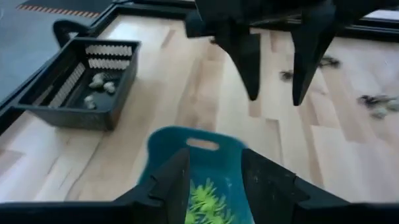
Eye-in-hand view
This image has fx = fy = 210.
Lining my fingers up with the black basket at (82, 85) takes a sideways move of 191 mm left.
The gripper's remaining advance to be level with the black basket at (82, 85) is 235 mm.
